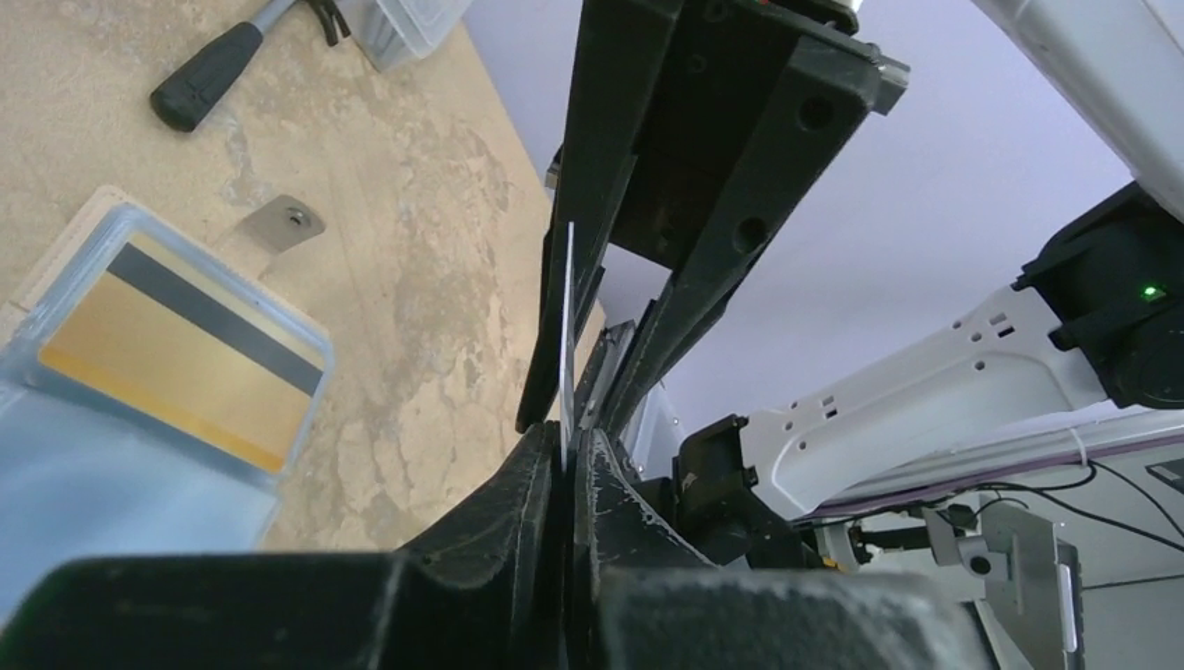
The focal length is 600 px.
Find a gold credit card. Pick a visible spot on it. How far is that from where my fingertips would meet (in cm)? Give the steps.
Where the fingertips would meet: at (569, 437), depth ≈ 14.8 cm
Gold credit card: at (162, 341), depth ≈ 20.4 cm
Forward = object depth - fingertip depth = 20.4 - 14.8 = 5.6 cm
Right of the fingertips ≈ -14.2 cm
Down from the fingertips ≈ -2.3 cm
Total distance = √(forward² + right² + down²) = √(5.6² + (-14.2)² + (-2.3)²) = 15.4 cm
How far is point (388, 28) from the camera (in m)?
0.382
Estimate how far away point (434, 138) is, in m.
0.450
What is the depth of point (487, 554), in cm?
7.2
